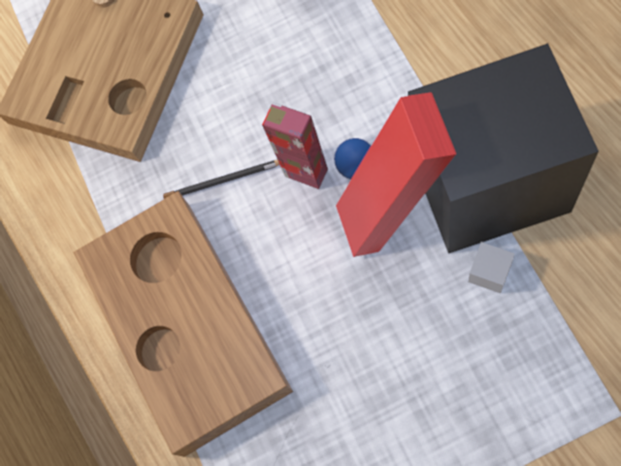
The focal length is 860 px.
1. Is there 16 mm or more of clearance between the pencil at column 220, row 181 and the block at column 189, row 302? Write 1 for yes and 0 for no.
0
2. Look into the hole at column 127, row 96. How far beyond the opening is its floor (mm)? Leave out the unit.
16
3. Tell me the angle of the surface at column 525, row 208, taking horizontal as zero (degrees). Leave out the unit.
90
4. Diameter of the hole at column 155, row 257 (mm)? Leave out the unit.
42
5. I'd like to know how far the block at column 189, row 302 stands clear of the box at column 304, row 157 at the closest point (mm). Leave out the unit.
81
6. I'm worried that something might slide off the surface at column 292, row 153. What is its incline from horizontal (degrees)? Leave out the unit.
90
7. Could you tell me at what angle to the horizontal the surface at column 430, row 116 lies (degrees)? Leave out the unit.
23
